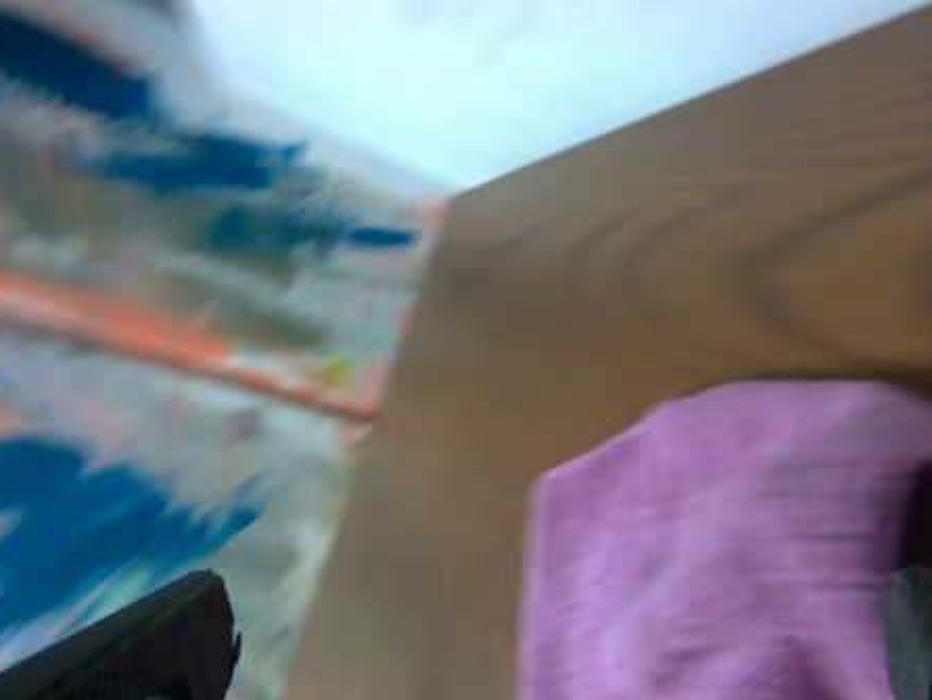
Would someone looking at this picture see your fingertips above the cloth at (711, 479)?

No.

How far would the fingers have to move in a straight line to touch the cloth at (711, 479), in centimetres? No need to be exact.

17 cm from the fingertips.

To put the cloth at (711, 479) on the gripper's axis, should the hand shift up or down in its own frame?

Move the gripper down.

